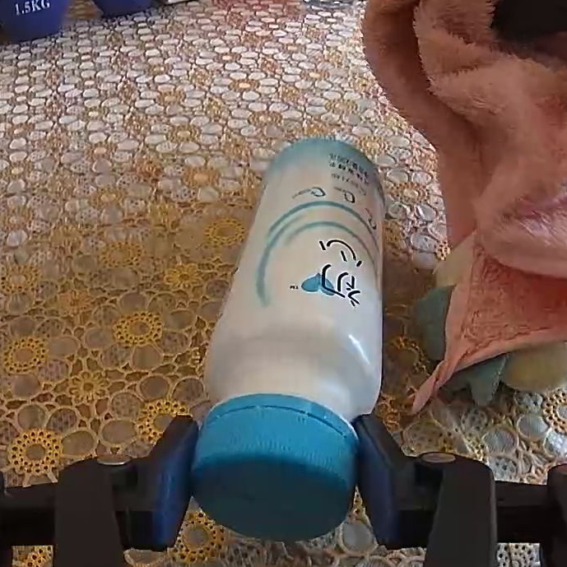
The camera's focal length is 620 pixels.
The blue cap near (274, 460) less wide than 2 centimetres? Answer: No
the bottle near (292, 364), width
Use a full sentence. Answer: The estimated width of the bottle near (292, 364) is 4.1 centimetres.
